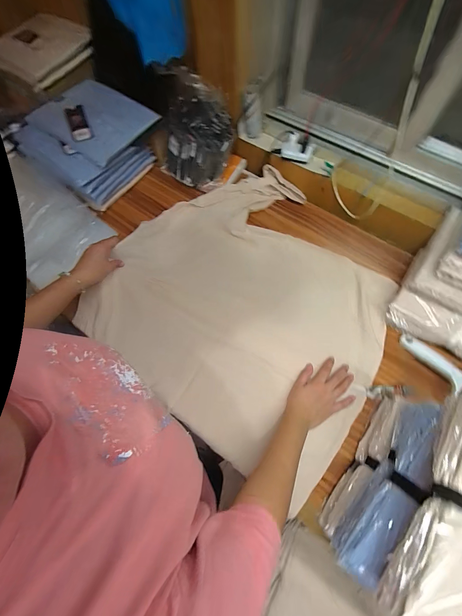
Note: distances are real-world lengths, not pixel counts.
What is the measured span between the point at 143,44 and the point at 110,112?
19.2cm

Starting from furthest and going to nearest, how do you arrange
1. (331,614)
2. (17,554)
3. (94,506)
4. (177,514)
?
(331,614) → (177,514) → (94,506) → (17,554)

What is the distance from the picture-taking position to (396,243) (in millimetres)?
637

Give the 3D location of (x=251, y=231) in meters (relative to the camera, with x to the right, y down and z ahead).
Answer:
(0.052, -0.194, 0.678)

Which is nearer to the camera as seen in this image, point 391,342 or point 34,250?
point 391,342

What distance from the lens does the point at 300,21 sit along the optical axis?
0.50 meters

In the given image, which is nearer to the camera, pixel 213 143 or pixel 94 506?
pixel 94 506

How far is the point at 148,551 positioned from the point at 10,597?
2.98 inches

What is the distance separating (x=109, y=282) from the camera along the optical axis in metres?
0.62

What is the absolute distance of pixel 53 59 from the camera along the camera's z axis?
2.334ft

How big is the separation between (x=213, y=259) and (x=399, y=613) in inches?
24.39

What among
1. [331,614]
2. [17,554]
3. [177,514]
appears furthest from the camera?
[331,614]

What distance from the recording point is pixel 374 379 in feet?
1.80

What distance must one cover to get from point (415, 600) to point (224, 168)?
0.82 meters

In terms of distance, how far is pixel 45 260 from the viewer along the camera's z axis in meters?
0.66

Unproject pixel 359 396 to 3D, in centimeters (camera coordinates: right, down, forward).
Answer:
(25.5, 17.6, 53.3)

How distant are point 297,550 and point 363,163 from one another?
2.958 feet

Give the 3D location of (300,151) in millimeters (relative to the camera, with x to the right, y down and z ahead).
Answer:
(174, -390, 666)

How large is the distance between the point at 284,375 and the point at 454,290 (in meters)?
0.35

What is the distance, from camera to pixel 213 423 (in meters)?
0.54

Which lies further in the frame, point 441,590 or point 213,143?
point 213,143

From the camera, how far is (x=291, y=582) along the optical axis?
59.8 cm

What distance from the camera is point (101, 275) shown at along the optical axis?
563 mm
